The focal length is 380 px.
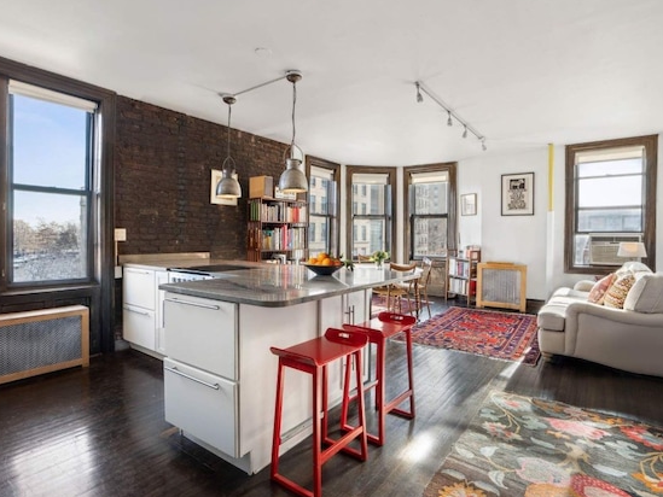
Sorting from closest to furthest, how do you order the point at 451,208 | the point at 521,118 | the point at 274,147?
the point at 521,118, the point at 274,147, the point at 451,208

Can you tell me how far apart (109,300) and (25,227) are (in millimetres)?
991

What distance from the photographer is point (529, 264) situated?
643 centimetres

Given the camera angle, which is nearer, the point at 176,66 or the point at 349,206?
the point at 176,66

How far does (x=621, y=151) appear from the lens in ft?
19.0

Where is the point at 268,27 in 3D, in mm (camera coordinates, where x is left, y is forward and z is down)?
(446, 2645, -1561)

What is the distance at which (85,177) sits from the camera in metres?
3.70

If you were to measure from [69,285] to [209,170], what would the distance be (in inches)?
81.2

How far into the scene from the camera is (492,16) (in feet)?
8.44

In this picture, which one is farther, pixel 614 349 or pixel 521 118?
pixel 521 118

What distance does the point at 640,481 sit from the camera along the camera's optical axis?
1937mm

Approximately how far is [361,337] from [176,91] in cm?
322

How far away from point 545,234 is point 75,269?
6.55 metres

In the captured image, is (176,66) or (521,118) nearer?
(176,66)

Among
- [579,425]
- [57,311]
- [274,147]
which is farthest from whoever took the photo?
[274,147]

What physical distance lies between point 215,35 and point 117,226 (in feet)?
7.22

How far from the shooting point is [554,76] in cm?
352

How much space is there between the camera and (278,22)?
259 centimetres

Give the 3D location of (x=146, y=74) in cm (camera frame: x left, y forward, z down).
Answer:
(169, 337, -159)

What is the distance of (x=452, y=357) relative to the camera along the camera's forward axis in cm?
380

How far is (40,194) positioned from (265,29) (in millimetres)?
2589

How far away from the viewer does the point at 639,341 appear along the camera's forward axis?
332cm

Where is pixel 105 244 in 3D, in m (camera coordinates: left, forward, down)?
(2.28, 3.70, -0.04)
